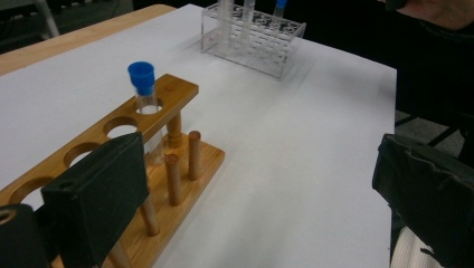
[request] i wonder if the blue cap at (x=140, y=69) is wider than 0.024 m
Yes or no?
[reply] no
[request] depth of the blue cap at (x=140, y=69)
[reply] 0.159 m
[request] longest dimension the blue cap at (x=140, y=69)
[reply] 0.022 m
